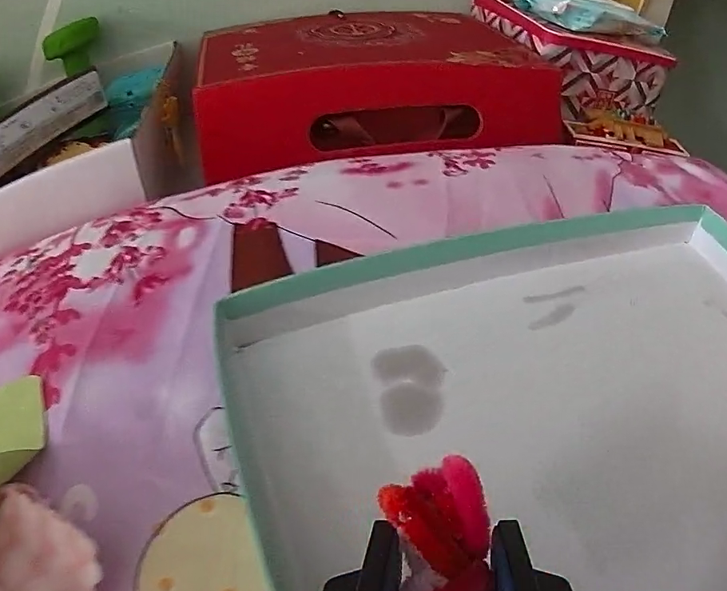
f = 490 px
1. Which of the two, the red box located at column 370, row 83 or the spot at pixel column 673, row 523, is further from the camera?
The red box located at column 370, row 83 is further.
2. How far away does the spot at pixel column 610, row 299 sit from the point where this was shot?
That's 234 mm.
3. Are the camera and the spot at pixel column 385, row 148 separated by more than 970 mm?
no
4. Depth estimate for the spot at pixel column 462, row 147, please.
It's 433 mm away.
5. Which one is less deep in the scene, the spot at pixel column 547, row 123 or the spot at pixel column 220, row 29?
The spot at pixel column 547, row 123 is in front.
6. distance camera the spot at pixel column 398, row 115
The camera is 411 mm from the spot at pixel column 398, row 115.
